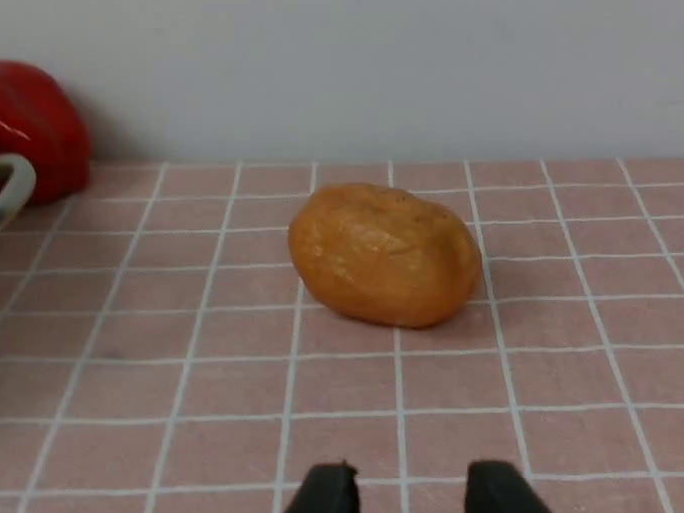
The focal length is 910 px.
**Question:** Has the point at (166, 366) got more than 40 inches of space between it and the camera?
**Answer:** Nope.

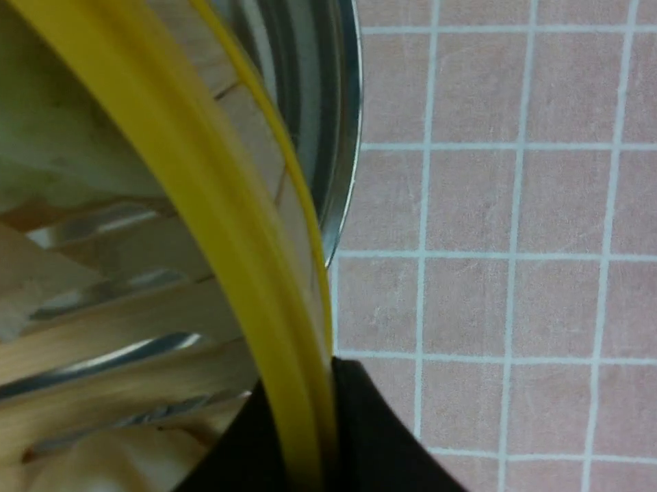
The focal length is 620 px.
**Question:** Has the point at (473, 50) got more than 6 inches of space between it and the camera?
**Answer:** Yep.

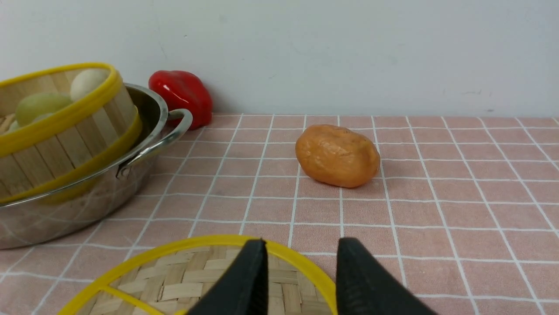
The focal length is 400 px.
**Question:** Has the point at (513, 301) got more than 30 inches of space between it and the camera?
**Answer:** Nope.

